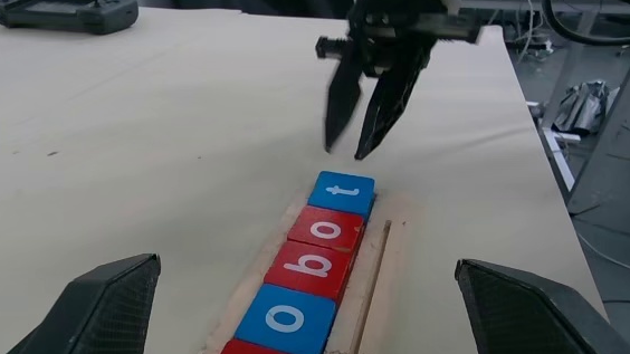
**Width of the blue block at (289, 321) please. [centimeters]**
3.4 centimetres

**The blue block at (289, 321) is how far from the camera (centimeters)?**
17.7 centimetres

